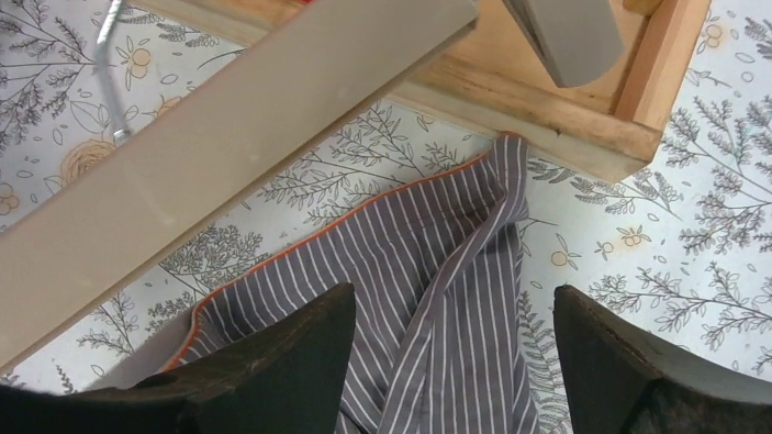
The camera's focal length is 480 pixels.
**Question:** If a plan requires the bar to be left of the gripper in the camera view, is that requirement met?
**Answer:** yes

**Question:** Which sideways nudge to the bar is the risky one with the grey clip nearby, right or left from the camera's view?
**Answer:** right

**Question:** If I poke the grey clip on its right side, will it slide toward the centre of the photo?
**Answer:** yes

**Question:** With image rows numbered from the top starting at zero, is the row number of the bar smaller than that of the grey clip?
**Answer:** no

